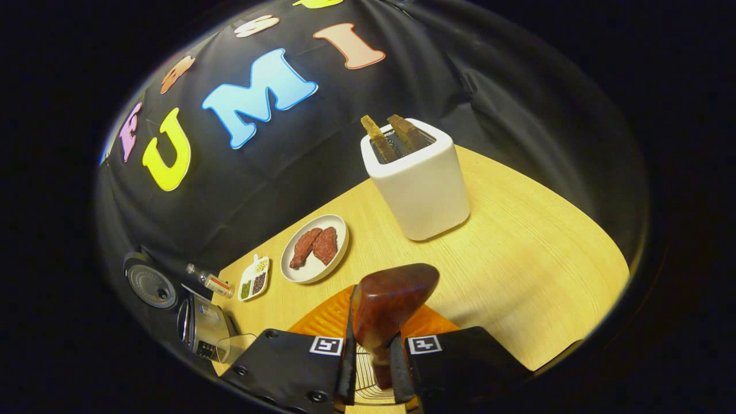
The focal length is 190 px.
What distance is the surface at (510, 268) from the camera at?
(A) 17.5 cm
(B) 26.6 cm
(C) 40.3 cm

(A)

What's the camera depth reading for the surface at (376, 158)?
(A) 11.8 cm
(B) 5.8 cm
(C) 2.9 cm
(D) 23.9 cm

(D)

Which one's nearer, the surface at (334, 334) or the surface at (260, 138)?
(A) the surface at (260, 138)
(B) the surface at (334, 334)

(B)

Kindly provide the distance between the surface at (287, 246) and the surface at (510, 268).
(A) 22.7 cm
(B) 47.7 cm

(B)

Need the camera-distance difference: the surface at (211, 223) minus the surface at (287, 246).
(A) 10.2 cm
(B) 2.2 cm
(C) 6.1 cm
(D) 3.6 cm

(A)

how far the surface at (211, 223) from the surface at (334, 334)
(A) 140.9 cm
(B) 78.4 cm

(B)

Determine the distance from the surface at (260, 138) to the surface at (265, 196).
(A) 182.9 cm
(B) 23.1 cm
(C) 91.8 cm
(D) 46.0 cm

(B)

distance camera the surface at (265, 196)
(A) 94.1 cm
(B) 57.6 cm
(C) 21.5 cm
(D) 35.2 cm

(B)

